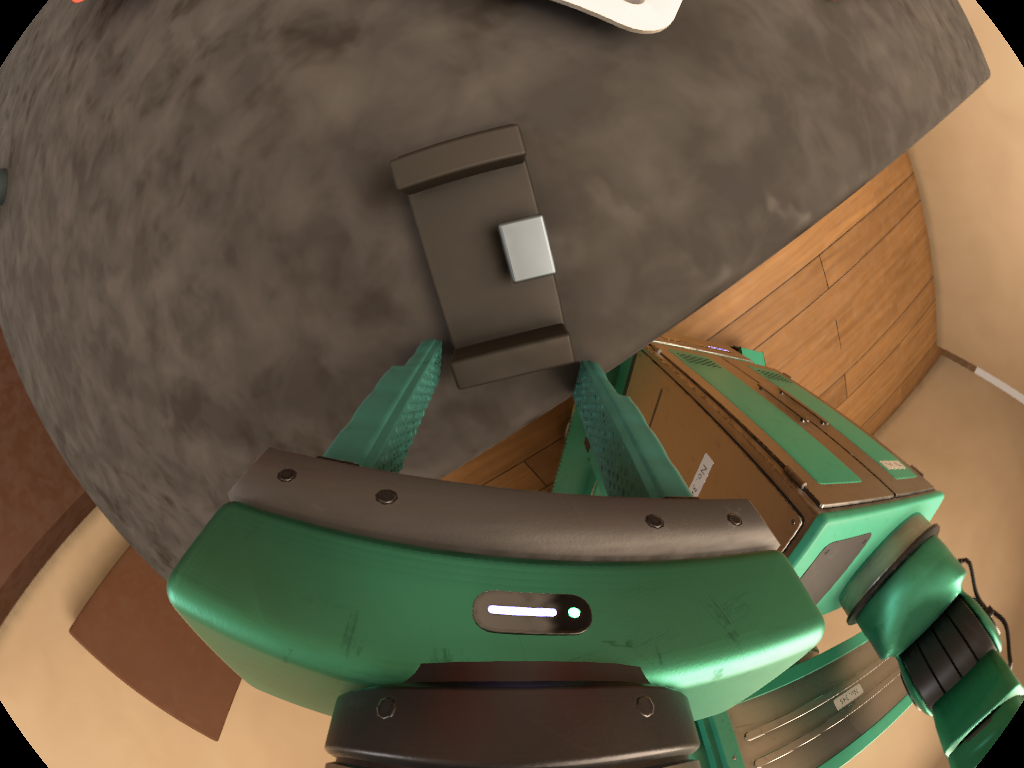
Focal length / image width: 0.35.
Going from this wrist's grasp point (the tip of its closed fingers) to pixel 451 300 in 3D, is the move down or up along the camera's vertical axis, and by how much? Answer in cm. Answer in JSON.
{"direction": "up", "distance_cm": 3.5}

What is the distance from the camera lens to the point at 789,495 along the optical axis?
265 mm

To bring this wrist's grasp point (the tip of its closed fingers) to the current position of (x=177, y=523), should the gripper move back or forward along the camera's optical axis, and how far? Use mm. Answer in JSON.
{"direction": "forward", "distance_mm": 71}

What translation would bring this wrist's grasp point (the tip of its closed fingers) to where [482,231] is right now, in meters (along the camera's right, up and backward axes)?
(-0.013, 0.067, 0.040)

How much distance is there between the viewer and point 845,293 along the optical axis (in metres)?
0.877

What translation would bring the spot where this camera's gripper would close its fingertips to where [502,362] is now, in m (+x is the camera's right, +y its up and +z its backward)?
(-0.003, 0.002, 0.035)

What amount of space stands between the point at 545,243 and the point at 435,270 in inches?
2.26

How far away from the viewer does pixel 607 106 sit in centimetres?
14.8

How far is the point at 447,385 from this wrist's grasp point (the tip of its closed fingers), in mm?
38

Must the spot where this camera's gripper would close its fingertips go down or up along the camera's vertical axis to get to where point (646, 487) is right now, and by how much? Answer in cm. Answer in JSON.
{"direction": "down", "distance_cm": 4.0}

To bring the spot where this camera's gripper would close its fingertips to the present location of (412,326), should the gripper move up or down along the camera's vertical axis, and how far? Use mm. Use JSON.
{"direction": "up", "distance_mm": 24}

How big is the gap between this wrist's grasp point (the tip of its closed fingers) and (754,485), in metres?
0.305

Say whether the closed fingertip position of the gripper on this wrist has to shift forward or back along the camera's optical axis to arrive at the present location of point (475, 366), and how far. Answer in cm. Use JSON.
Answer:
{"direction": "back", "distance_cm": 3.5}

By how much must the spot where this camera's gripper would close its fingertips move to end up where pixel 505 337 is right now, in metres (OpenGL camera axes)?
(-0.002, 0.016, 0.022)

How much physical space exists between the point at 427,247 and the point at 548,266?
0.202 feet

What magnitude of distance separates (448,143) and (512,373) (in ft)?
0.366

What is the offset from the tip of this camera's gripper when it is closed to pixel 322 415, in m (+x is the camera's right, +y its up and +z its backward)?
(-0.125, -0.030, -0.011)

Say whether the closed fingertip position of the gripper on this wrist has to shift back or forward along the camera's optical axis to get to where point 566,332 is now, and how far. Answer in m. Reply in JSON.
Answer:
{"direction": "back", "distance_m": 0.039}

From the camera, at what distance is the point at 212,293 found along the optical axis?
0.182 meters

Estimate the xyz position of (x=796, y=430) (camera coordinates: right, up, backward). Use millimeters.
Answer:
(380, -62, -378)
